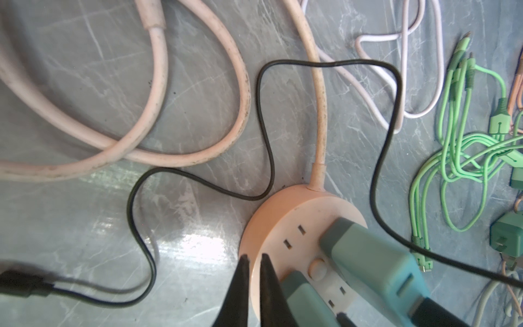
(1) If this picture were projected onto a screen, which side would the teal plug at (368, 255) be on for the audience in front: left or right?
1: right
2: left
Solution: 1
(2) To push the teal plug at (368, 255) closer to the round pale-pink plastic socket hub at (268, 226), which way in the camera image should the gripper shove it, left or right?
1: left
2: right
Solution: 1
